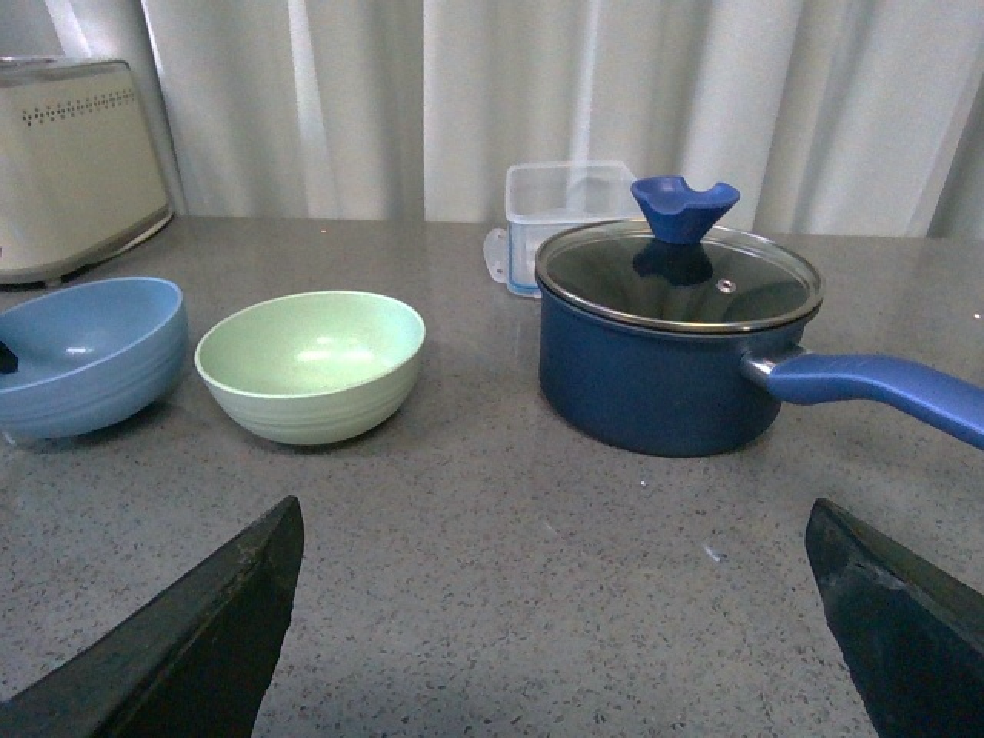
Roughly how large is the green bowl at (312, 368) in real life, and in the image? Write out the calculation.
True size ~ 12.2 cm
Opposite edges: (196, 367), (418, 367)
Size in pixels = 418 - 196 = 222 px
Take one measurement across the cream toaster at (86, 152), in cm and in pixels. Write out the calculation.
True size ~ 20.3 cm
Opposite edges: (86, 60), (86, 265)
Size in pixels = 265 - 60 = 205 px
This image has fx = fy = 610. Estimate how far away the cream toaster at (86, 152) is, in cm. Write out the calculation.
Depth = focal length * true size / size in pixels = 610 * 20.3 / 205 = 60.4 cm
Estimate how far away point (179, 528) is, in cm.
30.8
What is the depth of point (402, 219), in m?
0.760
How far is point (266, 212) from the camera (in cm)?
77.7
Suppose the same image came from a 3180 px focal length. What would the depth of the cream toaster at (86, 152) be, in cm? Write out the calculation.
Depth = focal length * true size / size in pixels = 3180 * 20.3 / 205 = 314.9 cm
